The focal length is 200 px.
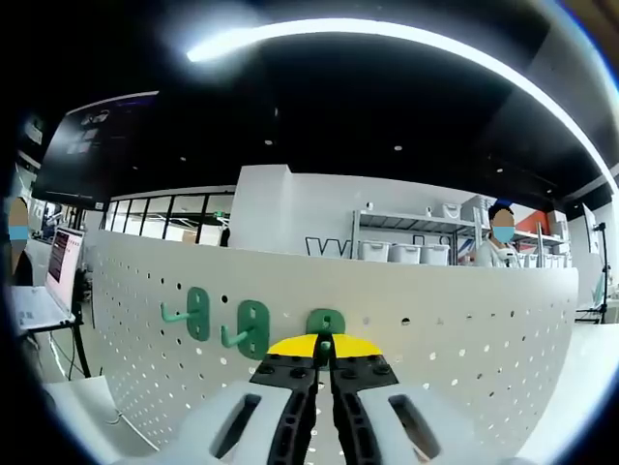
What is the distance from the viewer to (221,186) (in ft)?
11.718

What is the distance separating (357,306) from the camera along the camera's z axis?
0.123 meters

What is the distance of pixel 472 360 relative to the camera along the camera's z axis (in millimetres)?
102

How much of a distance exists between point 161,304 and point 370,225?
2.504 meters

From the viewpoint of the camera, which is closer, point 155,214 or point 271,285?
point 271,285

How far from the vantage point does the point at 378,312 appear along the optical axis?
120mm

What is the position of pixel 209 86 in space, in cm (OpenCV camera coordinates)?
(-132.3, -177.6, 163.9)

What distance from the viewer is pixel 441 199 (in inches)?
102.67

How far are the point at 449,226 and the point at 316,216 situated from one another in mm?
1777

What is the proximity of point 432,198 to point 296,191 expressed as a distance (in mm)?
1998

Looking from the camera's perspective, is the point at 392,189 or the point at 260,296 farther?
the point at 392,189

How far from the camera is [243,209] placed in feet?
8.746

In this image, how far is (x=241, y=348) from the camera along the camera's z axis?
125 millimetres

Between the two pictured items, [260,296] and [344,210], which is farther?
[344,210]

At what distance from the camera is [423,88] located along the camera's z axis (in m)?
1.537

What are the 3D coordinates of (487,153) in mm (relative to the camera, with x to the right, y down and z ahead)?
(2286, -1157, 1939)

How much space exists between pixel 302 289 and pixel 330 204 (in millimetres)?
2702

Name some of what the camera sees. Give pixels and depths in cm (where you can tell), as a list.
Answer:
- pegboard (464,319): 11.0 cm
- laptop (59,271)
